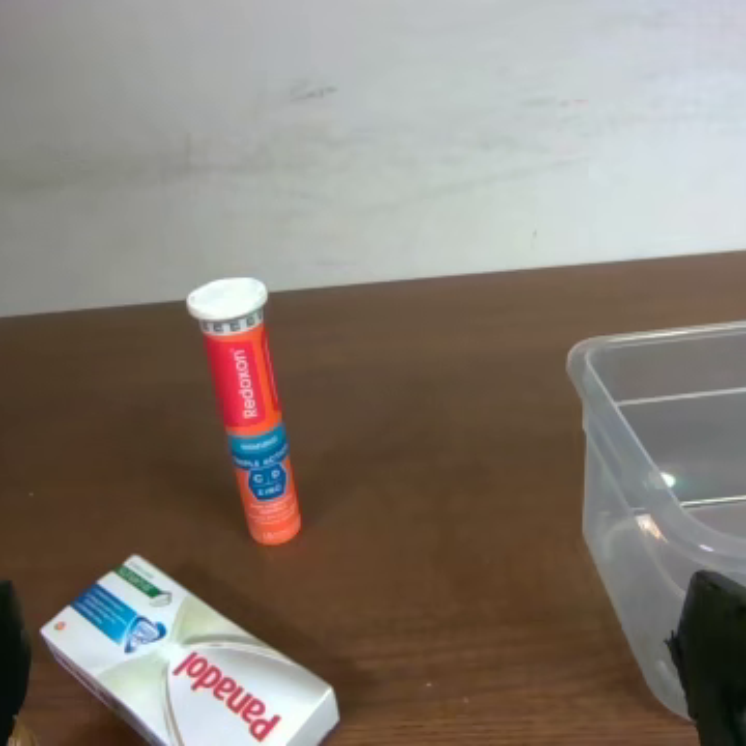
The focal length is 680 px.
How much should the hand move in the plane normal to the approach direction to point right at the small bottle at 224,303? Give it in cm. Left: 5.4 centimetres, then down: 2.4 centimetres.
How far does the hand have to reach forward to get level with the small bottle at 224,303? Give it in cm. 19.2 centimetres.
